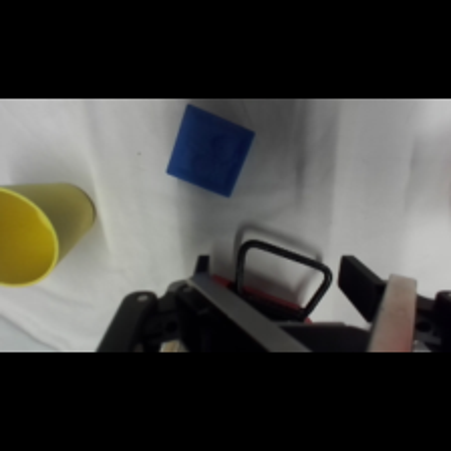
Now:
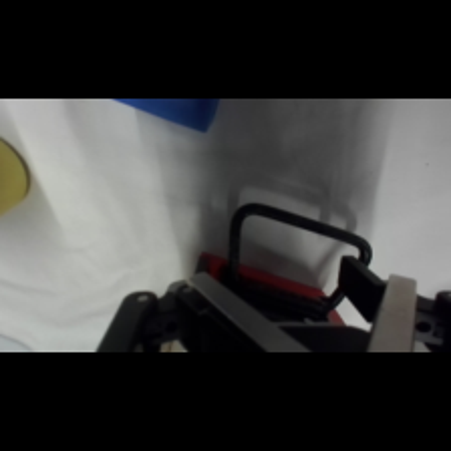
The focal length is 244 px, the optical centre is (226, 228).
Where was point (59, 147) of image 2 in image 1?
[121, 199]
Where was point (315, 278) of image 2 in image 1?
[294, 297]
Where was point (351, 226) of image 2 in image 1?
[319, 258]
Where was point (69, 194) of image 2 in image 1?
[121, 230]
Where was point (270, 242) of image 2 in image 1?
[263, 269]
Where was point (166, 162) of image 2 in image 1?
[194, 211]
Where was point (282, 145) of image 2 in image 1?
[273, 204]
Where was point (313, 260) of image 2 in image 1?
[293, 283]
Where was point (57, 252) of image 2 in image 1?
[102, 273]
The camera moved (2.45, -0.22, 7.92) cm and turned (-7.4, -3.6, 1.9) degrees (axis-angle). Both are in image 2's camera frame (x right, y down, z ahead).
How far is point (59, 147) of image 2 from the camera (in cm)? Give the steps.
Match in image 1: (121, 199)
Lens distortion: small
With the camera's turn undone = (121, 199) rotated by (7.4, 3.6, -1.9) degrees = (135, 171)
Parallax in x = 135 - 59 = 76 px
Pixels from centre = 135 - 226 = -91 px
Depth = (focal length · move right - pixels from centre · move ahead) / parallax = (244 · 2.45 - (-91) · 7.92) / 76 = (597.8 - (-720.72)) / 76 = 1318.52 / 76 = 17.3 cm
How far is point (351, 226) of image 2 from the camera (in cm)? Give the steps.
Match in image 1: (319, 258)
Lens distortion: small
With the camera's turn undone = (319, 258) rotated by (7.4, 3.6, -1.9) degrees = (337, 223)
Parallax in x = 337 - 351 = -14 px
Pixels from centre = 337 - 226 = 111 px
Depth = (focal length · move right - pixels from centre · move ahead) / parallax = (244 · 2.45 - 111 · 7.92) / (-14) = (597.8 - 879.12) / (-14) = -281.32 / (-14) = 20.1 cm
